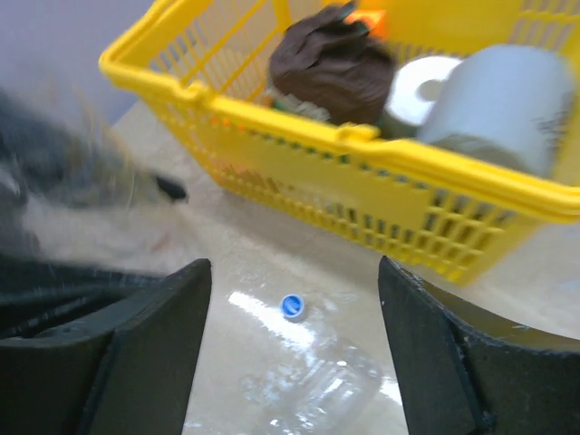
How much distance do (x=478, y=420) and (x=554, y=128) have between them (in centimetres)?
29.0

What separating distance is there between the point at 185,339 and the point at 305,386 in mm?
315

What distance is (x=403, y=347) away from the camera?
114mm

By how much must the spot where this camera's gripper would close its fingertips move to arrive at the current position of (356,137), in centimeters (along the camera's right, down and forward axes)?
(4.1, -7.5, 9.0)

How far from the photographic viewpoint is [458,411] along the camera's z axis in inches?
2.97

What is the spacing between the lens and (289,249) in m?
0.483

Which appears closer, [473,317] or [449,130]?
[473,317]

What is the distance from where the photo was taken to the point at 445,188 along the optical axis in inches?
10.09

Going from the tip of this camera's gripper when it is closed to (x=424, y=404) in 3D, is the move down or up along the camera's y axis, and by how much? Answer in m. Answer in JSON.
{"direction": "down", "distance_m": 0.031}

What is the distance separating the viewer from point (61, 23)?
0.587m

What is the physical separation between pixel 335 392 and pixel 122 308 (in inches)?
13.54

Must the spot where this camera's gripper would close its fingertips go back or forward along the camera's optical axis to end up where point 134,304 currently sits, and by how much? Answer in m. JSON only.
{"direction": "back", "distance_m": 0.056}

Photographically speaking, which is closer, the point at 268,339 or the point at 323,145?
the point at 323,145

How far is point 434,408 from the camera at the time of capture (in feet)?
0.289

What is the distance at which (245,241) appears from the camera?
502 mm

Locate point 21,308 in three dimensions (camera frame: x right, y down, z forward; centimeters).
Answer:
(-10.5, 3.2, 13.3)

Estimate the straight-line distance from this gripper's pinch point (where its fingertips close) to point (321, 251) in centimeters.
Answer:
32.5

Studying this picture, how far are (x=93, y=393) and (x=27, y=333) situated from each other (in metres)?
0.112

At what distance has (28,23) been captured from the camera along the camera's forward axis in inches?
21.70

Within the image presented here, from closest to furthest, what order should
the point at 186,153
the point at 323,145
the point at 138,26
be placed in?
1. the point at 323,145
2. the point at 138,26
3. the point at 186,153

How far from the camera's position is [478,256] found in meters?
0.315

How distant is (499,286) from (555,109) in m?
0.208

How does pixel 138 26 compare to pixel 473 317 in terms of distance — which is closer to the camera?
pixel 473 317

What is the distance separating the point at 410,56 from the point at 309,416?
47.7cm

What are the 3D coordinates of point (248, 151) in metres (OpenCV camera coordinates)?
(-0.050, -0.074, 0.369)

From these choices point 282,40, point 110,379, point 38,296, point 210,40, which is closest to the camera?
point 110,379

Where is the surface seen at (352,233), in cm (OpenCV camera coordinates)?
(6.7, 1.2, 43.1)
